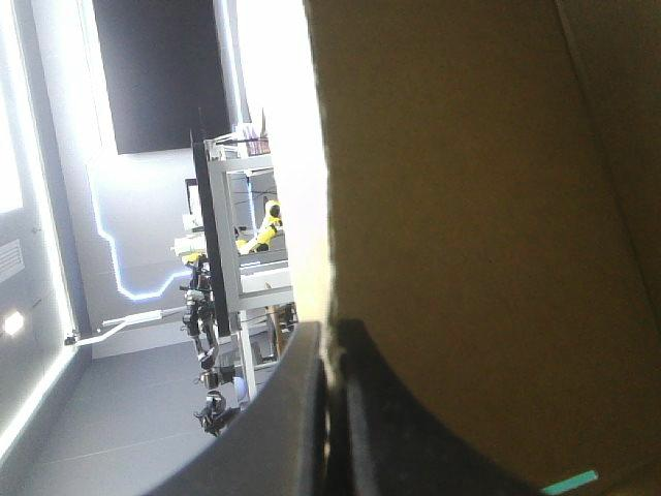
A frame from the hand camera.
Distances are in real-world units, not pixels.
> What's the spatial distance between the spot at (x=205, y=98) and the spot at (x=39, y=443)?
~3.18 m
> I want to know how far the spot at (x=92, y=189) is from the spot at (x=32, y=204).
~0.51 m
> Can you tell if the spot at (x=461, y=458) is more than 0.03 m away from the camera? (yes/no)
yes
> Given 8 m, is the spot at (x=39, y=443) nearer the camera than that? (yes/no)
yes
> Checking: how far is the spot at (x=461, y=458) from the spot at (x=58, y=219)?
~5.17 m
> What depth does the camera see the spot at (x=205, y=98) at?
~4.80 m
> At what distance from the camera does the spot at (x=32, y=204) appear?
~4.47 m
